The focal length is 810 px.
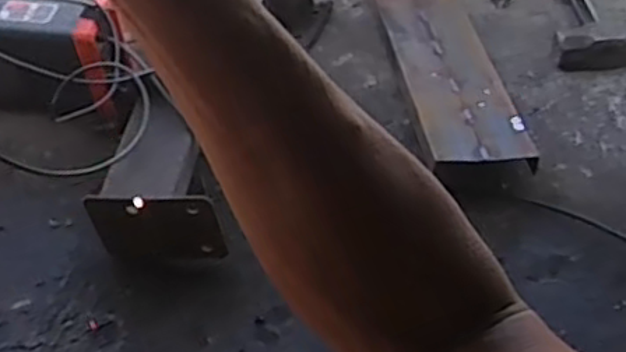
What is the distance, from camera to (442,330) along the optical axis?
33.8 cm

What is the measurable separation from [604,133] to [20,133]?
88.1 centimetres

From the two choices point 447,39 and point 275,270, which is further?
point 447,39

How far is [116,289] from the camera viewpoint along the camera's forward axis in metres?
1.065

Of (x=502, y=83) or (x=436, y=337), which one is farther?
(x=502, y=83)

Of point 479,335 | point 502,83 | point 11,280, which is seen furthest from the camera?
point 502,83

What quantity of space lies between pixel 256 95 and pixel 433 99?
888mm

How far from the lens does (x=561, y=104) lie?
122.4 centimetres

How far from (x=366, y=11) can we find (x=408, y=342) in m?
1.153

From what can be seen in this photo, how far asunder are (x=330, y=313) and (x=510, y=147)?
2.602 ft

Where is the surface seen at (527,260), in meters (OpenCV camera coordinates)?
(0.281, 0.111, 1.037)

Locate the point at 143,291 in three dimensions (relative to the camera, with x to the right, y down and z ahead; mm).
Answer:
(-215, 147, 1054)

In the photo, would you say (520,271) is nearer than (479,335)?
No

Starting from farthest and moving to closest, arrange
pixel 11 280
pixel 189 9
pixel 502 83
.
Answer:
1. pixel 502 83
2. pixel 11 280
3. pixel 189 9

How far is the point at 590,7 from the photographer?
1.370m

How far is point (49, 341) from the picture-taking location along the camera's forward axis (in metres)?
1.034

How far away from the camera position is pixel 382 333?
0.341 meters

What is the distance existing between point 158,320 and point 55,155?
14.04 inches

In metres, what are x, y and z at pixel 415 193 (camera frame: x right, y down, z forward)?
(0.043, 0.007, 0.333)

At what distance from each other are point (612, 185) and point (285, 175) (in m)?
0.904

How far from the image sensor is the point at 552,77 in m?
1.267

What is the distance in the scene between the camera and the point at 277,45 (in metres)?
0.295

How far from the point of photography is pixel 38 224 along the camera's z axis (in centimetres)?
114.8
